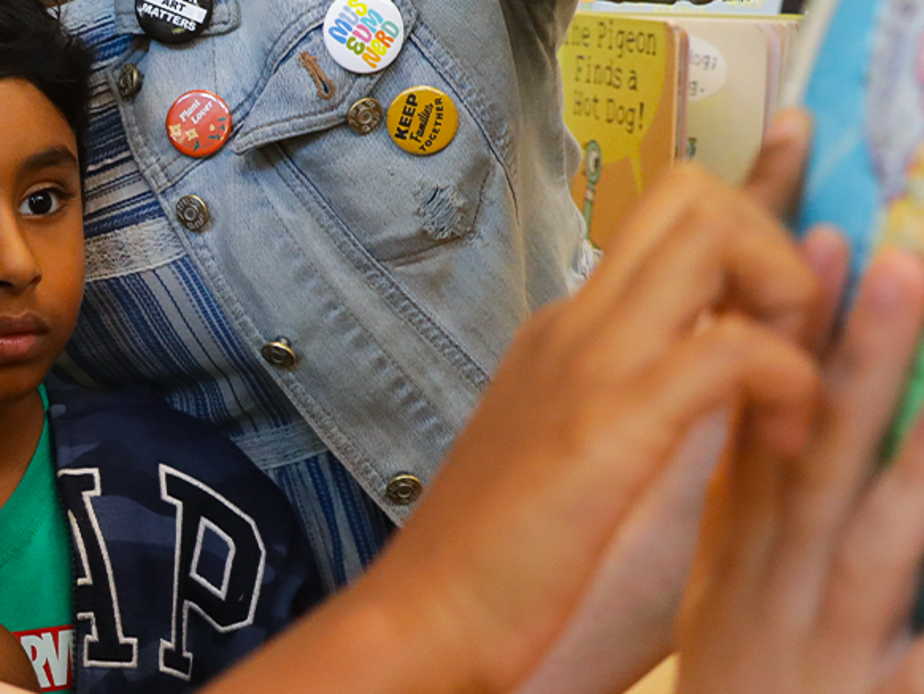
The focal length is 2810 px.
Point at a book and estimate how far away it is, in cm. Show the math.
Pixel: (623, 110)
Edge pixels: (605, 251), (632, 15)
Size in pixels = sqrt((632 - 605)^2 + (251 - 15)^2) = 238 px
Physical size: about 16.2 cm
Depth = focal length * physical size / size in pixels = 2810 * 16.2 / 238 = 191.3 cm
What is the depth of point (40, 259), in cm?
133.0
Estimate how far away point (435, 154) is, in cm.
135.8
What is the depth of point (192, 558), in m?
1.35
